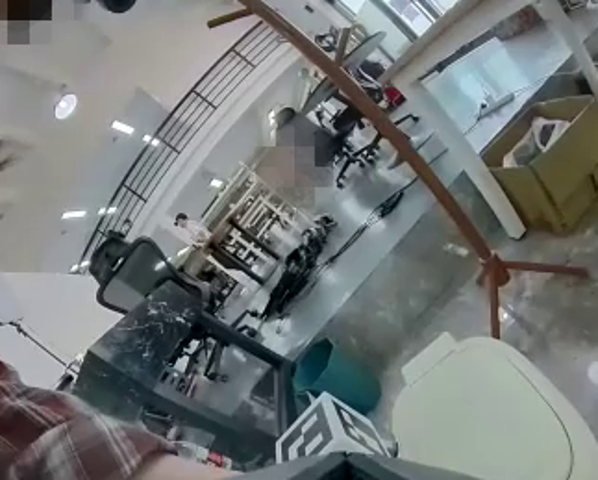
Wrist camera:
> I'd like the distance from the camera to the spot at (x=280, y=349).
130.0 cm.
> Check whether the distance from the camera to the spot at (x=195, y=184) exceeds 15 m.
No
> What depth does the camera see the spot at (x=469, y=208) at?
Somewhere near 103.3 cm.
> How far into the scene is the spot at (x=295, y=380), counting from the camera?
94.4 cm, roughly.
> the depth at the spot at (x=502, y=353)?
28.5 cm from the camera.
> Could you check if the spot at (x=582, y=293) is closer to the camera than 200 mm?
No
